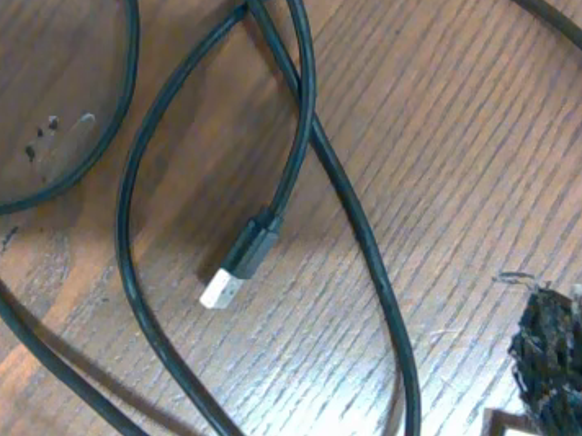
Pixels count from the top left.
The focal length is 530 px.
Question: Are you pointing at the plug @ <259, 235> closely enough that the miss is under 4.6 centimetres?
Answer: yes

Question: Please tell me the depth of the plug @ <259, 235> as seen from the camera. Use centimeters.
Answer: 16.2 centimetres

